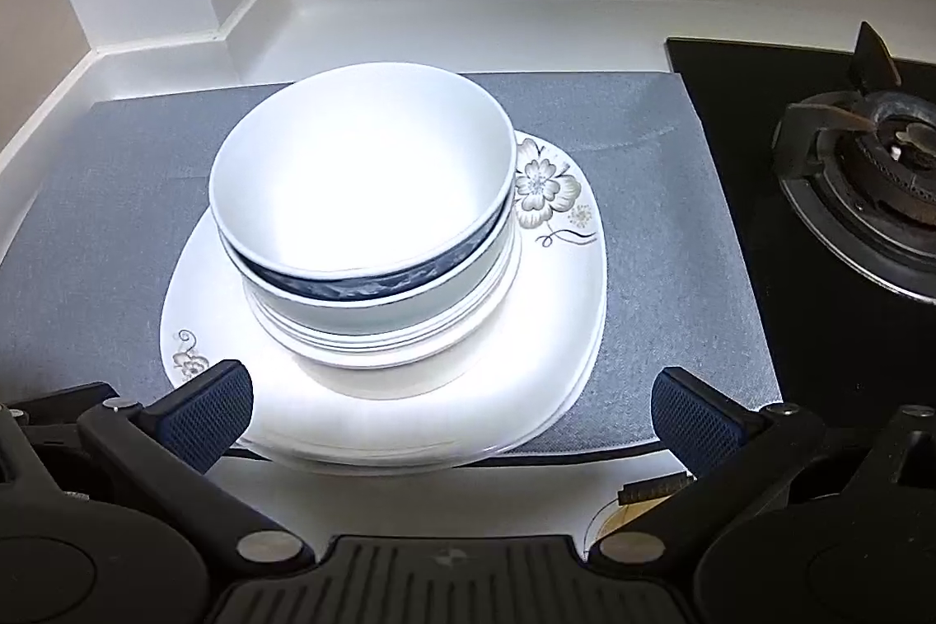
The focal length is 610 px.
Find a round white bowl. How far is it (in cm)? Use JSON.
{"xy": [360, 171], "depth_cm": 25.4}
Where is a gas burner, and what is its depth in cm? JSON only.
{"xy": [896, 186], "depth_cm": 29.6}
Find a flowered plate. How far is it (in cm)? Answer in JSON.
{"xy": [543, 339], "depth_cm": 26.4}
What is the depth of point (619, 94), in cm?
42.8
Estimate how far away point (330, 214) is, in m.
0.247
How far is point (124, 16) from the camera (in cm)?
46.8
